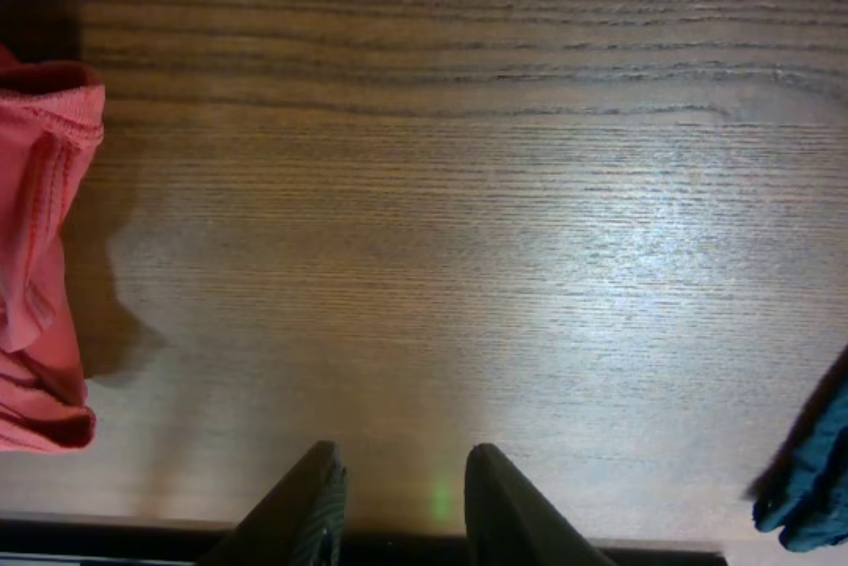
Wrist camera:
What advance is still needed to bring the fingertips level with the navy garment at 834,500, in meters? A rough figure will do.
0.12m
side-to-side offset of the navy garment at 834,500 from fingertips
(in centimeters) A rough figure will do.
right: 22cm
